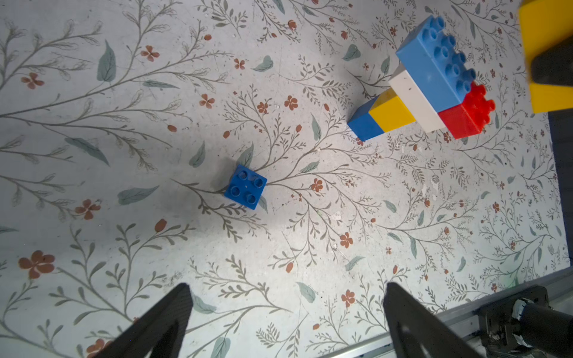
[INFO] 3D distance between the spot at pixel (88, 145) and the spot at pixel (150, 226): 0.080 meters
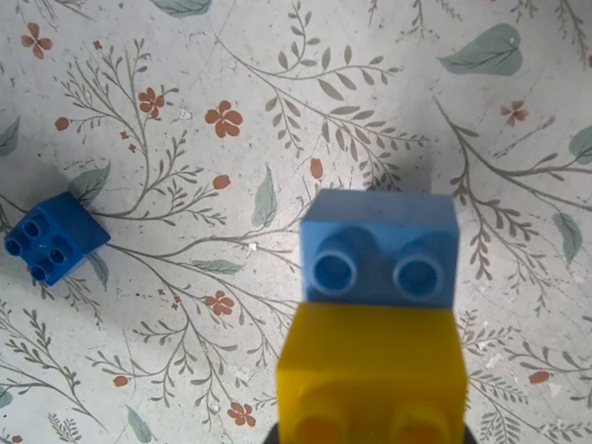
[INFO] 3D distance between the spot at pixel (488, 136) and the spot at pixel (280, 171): 0.098 meters
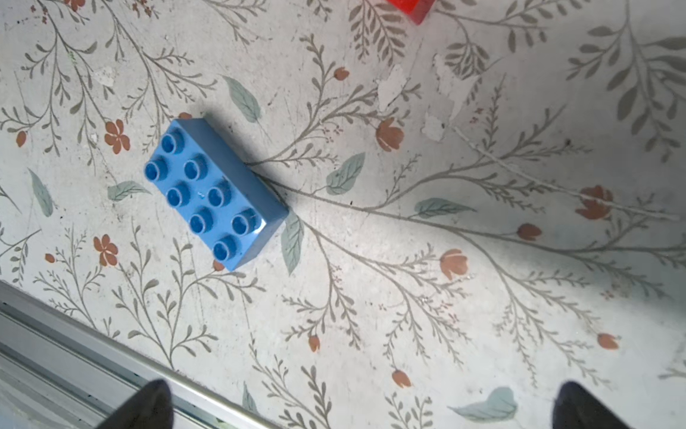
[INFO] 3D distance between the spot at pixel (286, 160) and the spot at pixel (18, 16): 0.188 meters
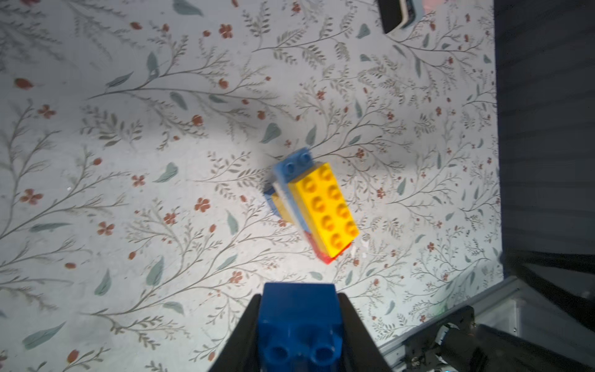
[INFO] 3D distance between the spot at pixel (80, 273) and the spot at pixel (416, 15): 0.547 meters
